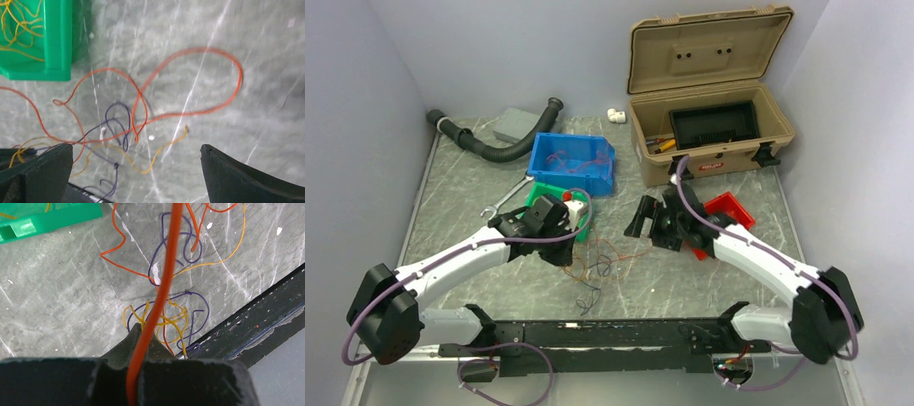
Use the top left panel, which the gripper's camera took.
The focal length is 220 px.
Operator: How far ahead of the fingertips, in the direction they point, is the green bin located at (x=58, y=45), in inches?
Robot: 5.5in
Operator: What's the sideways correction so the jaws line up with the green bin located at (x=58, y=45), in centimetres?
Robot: left 9.1cm
